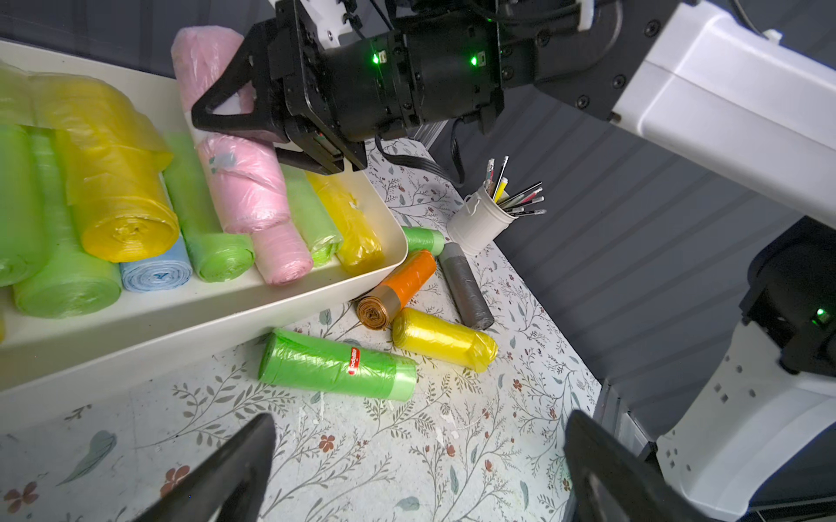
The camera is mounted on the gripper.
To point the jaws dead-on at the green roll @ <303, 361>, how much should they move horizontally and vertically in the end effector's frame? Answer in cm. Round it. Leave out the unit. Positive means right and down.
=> (-10, 10)
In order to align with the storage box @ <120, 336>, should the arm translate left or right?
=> left
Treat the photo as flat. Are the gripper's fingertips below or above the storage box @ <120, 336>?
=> below
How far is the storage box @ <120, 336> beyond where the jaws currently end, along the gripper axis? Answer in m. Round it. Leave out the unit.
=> 0.11
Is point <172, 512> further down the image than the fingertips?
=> yes
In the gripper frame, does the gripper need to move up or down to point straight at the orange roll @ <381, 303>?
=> down
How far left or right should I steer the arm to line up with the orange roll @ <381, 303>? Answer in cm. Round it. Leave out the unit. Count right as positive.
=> -4
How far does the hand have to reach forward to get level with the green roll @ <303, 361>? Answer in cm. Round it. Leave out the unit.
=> 12
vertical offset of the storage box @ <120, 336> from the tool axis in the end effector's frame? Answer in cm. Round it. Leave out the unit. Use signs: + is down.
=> 6
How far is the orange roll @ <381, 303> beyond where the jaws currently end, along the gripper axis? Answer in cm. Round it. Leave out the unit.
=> 22
